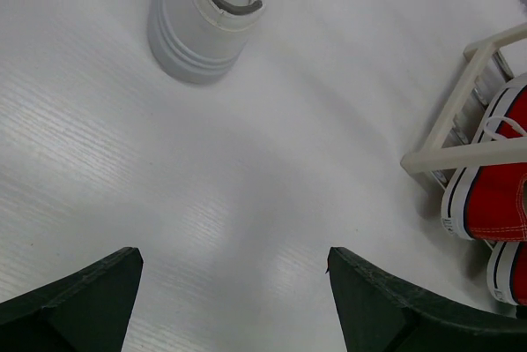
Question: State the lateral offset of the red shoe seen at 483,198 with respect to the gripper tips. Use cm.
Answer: 23.5 cm right

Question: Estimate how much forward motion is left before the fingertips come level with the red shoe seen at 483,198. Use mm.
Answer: 139 mm

